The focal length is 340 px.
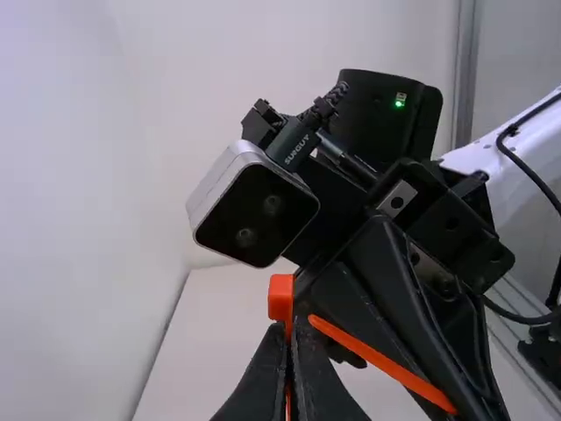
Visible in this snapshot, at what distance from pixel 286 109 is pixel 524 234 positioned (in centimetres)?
81.9

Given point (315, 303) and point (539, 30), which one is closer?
point (315, 303)

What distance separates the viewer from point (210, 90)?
845 mm

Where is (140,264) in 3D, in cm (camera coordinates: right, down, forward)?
(-32.2, 11.1, 74.6)

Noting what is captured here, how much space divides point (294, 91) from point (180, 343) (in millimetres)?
650

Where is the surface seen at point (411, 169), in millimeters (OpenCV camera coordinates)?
(56, -20, 154)

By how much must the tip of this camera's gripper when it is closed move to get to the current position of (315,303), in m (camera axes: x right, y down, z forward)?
(0.011, 0.005, 0.056)

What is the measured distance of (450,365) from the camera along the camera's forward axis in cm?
9.7

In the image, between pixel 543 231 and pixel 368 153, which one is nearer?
pixel 368 153

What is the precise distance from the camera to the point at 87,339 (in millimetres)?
528

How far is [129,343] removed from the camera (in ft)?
2.118

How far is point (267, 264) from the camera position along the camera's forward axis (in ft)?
0.488

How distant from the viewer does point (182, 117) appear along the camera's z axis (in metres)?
0.866

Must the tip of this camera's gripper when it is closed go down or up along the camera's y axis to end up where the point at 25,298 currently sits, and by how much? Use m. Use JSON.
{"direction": "down", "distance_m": 0.072}

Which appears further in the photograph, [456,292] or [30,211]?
[30,211]

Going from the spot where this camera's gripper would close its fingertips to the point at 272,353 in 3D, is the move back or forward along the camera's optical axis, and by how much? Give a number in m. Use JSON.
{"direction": "back", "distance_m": 0.023}

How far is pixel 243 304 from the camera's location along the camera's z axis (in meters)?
0.846

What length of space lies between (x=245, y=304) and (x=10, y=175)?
55.3 cm

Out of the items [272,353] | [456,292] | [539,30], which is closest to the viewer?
[272,353]

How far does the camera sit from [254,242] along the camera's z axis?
0.141m

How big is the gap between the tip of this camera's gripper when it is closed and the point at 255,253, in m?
0.054

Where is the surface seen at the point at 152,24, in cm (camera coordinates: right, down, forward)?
(-31.5, -43.7, 78.5)

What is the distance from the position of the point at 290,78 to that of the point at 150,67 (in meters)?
0.339

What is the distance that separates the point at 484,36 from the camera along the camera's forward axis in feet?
2.519

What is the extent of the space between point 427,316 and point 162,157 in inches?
35.20

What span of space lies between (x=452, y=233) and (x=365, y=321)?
0.221 ft

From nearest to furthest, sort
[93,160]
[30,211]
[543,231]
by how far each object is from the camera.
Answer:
[30,211]
[93,160]
[543,231]
